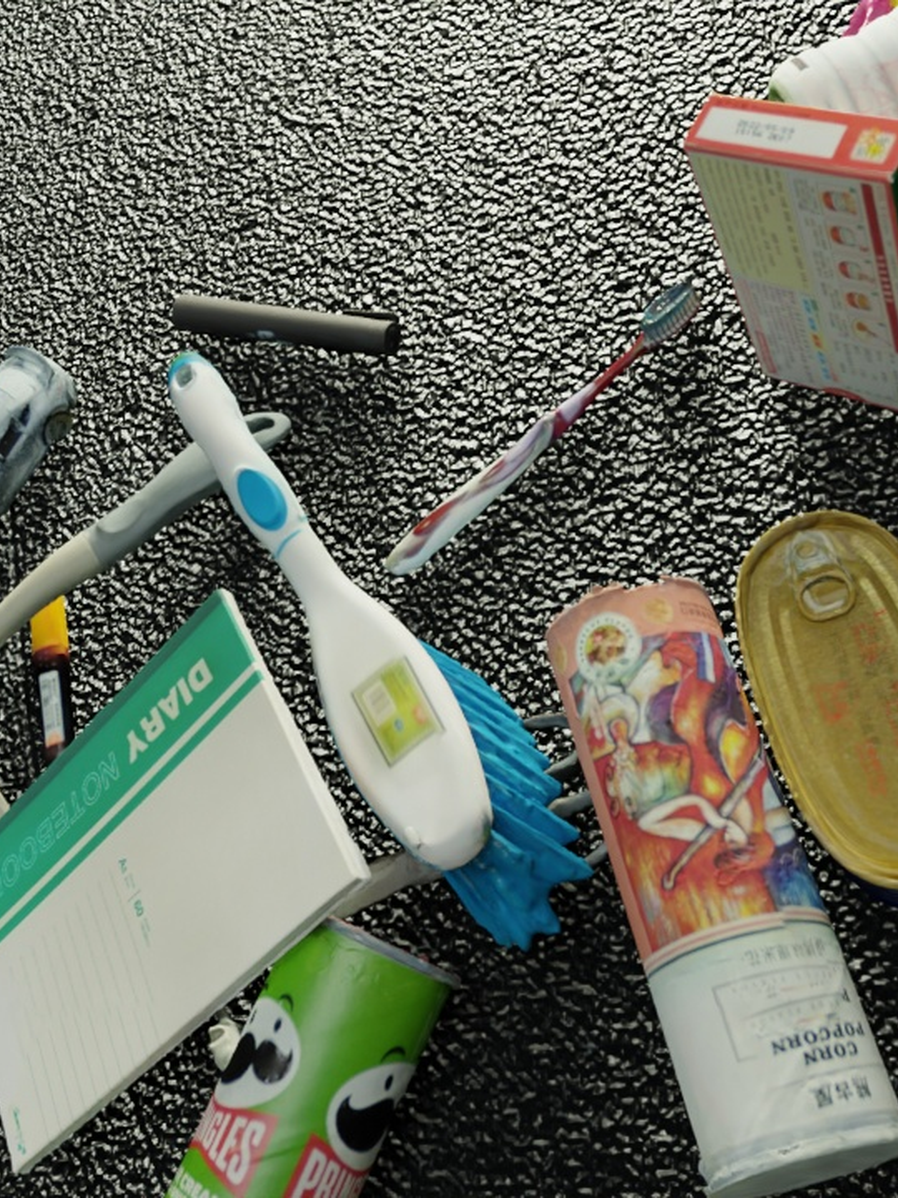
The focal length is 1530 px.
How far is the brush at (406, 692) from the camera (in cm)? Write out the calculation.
Edges: (169, 369), (591, 877)
Real size across the view ≈ 27.9 cm
Size in the image = √((591 − 169)² + (877 − 369)²) = 660 px
Depth = focal length × real size ÷ size in the image = 1530 × 27.9 ÷ 660 = 64.7 cm
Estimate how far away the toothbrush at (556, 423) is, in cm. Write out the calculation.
Edges: (394, 574), (695, 289)
Real size across the view ≈ 18.7 cm
Size in the image = √((695 − 394)² + (574 − 289)²) = 415 px
Depth = focal length × real size ÷ size in the image = 1530 × 18.7 ÷ 415 = 68.9 cm
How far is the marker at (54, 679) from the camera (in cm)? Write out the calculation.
Edges: (47, 604), (56, 757)
Real size across the view ≈ 7.6 cm
Size in the image = √((56 − 47)² + (757 − 604)²) = 153 px
Depth = focal length × real size ÷ size in the image = 1530 × 7.6 ÷ 153 = 76.0 cm
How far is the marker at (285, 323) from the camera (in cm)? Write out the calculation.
Edges: (170, 313), (400, 336)
Real size across the view ≈ 11.7 cm
Size in the image = √((400 − 170)² + (336 − 313)²) = 231 px
Depth = focal length × real size ÷ size in the image = 1530 × 11.7 ÷ 231 = 77.5 cm
